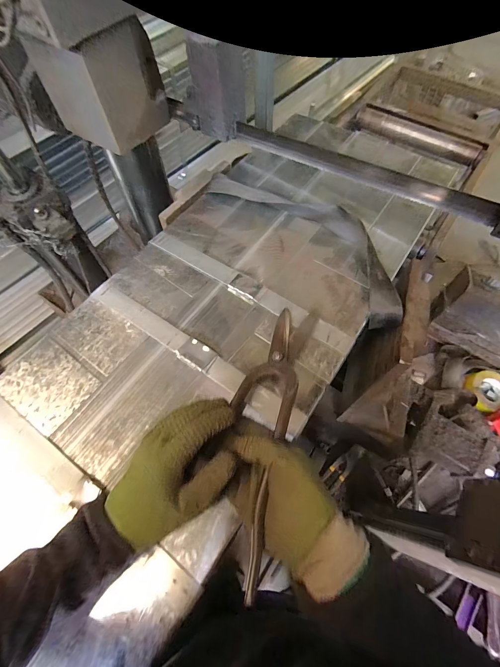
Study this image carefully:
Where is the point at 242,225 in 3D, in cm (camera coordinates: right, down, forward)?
(-1.4, -20.1, 56.4)

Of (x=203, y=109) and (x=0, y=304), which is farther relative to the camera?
(x=0, y=304)

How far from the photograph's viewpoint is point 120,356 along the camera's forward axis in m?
0.450

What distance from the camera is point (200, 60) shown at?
1.693 feet

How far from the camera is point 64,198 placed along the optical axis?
561 mm

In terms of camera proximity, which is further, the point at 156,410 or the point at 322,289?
the point at 322,289

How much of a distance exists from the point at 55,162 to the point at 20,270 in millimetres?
552

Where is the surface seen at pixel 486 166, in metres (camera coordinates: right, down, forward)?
(0.978, -0.688, 1.243)

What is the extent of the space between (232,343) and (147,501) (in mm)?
230

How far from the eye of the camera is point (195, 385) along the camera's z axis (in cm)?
42.2

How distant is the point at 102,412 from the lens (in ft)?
1.351

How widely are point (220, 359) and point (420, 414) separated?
24.84 inches

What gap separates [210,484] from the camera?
299 mm

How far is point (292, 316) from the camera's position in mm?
466

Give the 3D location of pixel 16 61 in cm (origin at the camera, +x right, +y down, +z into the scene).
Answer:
(-45.0, -52.4, 58.1)

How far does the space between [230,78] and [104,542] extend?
0.725 meters

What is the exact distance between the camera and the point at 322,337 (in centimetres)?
45.5

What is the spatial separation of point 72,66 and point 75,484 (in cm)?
60.0

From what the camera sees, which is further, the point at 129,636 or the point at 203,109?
the point at 203,109

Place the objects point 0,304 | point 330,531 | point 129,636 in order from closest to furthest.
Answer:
point 330,531 < point 129,636 < point 0,304

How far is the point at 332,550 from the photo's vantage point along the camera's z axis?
0.843ft

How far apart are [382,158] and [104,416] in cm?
73.5

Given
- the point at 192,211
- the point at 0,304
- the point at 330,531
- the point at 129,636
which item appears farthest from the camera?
the point at 0,304
